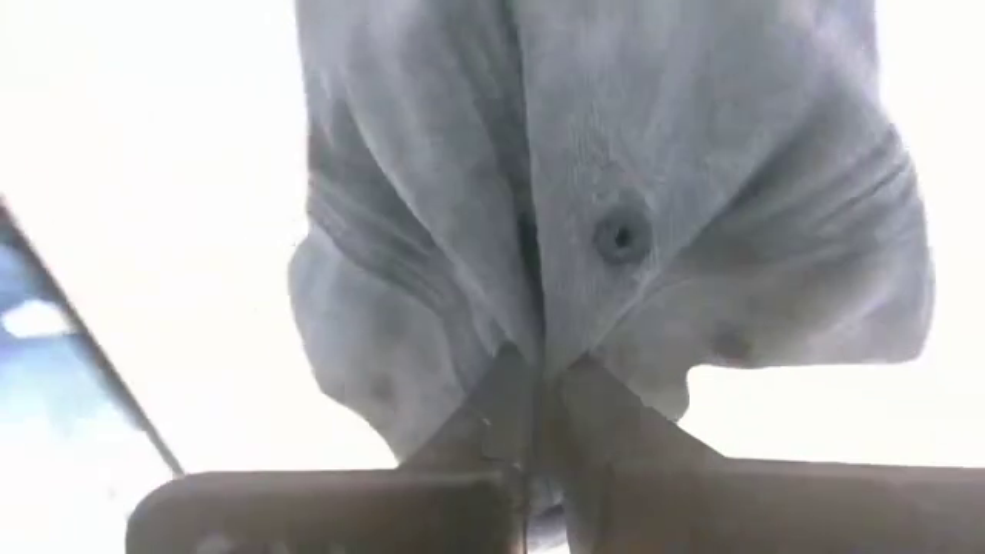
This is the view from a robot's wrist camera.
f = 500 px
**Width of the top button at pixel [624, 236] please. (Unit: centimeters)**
roughly 1.2 centimeters

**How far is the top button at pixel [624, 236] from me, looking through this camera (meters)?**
Roughly 0.103 meters.

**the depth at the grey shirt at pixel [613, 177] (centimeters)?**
Looks like 10.3 centimeters.

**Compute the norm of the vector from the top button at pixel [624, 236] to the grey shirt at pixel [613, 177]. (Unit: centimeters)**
Approximately 1.2 centimeters.

